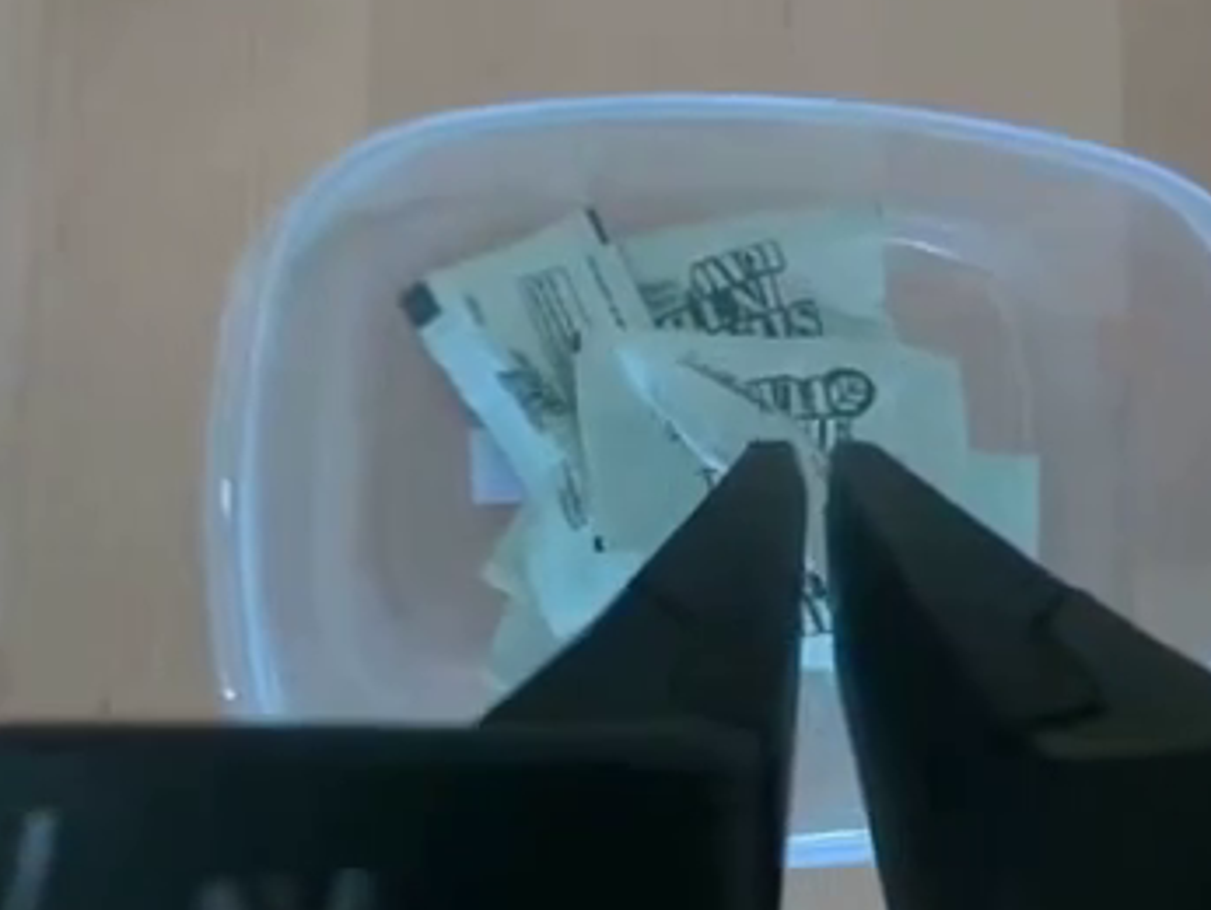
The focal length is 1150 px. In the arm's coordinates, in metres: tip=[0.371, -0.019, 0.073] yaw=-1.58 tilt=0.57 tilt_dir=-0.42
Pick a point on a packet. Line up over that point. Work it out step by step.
Packet: pixel (698, 407)
Going straight down, the gripper lands at: (642, 506)
Offset right in the picture ≈ 0.003 m
Offset up in the picture ≈ 0.014 m
Picture right, in the arm's axes = (cos(yaw), sin(yaw)) = (cos(-1.58), sin(-1.58)) = (-0.009, -1.000)
Picture up, in the arm's axes = (-sin(yaw), cos(yaw)) = (1.000, -0.009)
Move = offset right × picture right + offset up × picture up = 0.003 × (-0.009, -1.000) + 0.014 × (1.000, -0.009) = (0.014, -0.003) m
Goal = tip + move = (0.371, -0.019) + (0.014, -0.003) = (0.385, -0.022) m
Distance to move = √(0.014² + (-0.003)²) = 0.014 m
Lined up before the move (within 0.02 m)? 0.014 < 0.02, so yes
